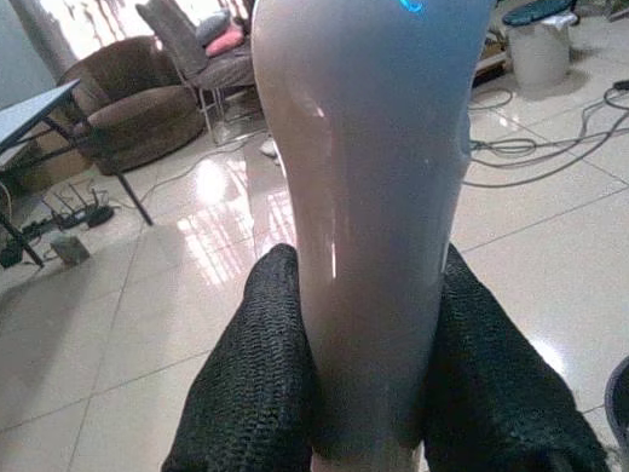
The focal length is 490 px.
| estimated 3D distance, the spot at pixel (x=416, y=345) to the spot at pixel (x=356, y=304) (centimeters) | 1.1 |
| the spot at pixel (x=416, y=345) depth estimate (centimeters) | 6.7 |
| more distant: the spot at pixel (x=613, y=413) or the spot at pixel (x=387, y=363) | spot at pixel (x=613, y=413) |
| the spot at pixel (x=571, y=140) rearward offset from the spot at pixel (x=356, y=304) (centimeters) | 146.4 |
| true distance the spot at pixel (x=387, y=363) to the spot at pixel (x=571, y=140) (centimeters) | 169.4 |
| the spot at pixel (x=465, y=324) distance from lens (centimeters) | 6.8 |
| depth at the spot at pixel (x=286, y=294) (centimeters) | 7.2 |
